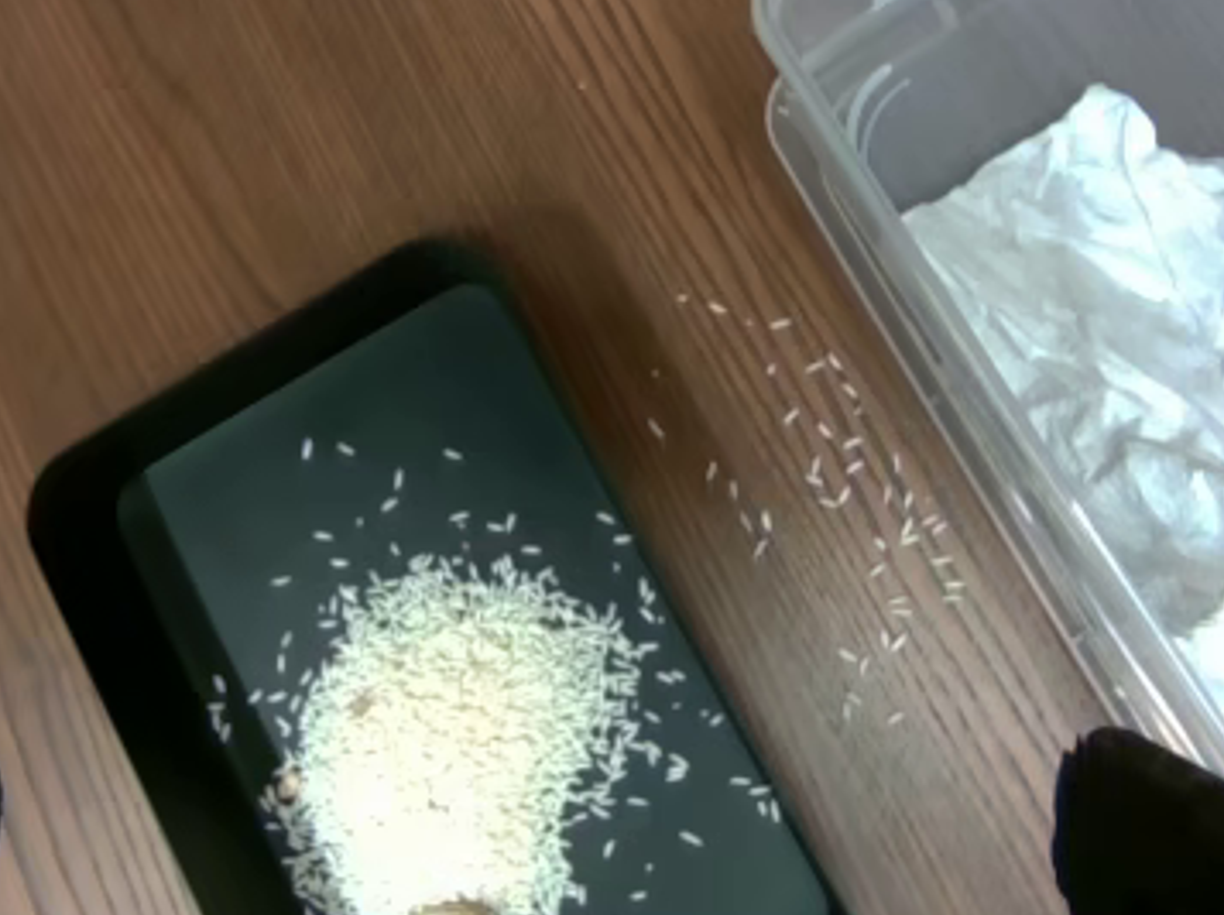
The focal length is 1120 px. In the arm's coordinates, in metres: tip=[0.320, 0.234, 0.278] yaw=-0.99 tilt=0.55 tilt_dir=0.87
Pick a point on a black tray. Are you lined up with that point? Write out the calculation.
Black tray: pixel (180, 502)
Where the gripper would land: (675, 540)
Gap right in the image: about -0.181 m
Gap up in the image: about 0.010 m
Image right, in the arm's axes = (cos(yaw), sin(yaw)) = (cos(-0.99), sin(-0.99)) = (0.549, -0.836)
Image up, in the arm's axes = (-sin(yaw), cos(yaw)) = (0.836, 0.549)
Move = gap right * image right + gap up * image up = -0.181 * (0.549, -0.836) + 0.010 * (0.836, 0.549) = (-0.091, 0.157) m
Target = tip + move = (0.320, 0.234) + (-0.091, 0.157) = (0.229, 0.391) m
Distance to move = sqrt((-0.091)^2 + 0.157^2) = 0.181 m
Lined up (within 0.02 m)? 0.181 >= 0.02, so no
